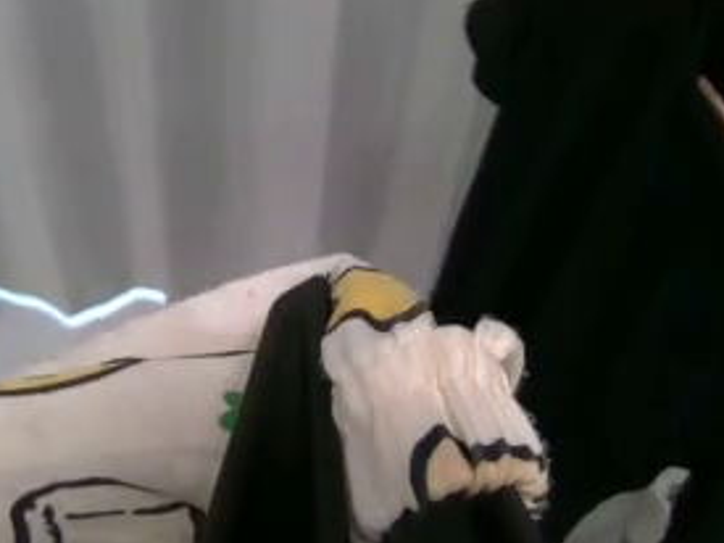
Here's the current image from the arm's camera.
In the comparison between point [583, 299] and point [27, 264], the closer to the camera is point [583, 299].
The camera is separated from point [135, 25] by one thousand one hundred forty-one millimetres.
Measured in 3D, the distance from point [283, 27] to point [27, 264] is six hundred forty-seven millimetres.
